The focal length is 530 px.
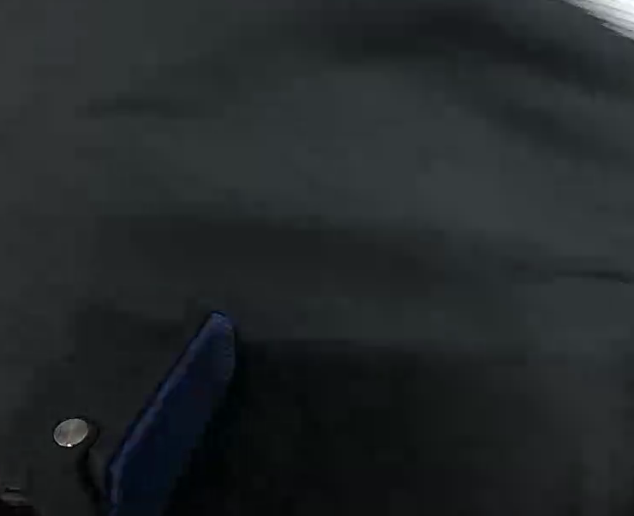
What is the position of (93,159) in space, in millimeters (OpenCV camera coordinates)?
(-74, -29, 162)

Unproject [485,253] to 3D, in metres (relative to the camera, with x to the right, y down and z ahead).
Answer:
(0.048, -0.001, 0.148)

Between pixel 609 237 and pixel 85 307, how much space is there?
0.160m

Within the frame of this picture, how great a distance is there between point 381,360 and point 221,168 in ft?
0.243

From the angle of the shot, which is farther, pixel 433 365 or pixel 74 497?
pixel 433 365

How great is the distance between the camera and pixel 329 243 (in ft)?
0.489

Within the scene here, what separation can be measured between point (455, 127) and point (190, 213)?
0.294 ft

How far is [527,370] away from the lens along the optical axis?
133mm

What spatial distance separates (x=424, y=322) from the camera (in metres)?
0.139

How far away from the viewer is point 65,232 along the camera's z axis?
0.500 feet

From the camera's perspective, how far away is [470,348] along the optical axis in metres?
0.136

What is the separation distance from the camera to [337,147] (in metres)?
0.164

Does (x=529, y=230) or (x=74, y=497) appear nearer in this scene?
(x=74, y=497)

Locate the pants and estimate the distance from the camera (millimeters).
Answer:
[259, 142], 164 millimeters

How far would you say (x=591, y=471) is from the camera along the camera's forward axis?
119mm

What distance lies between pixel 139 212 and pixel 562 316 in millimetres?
127

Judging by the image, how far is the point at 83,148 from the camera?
16.3 centimetres
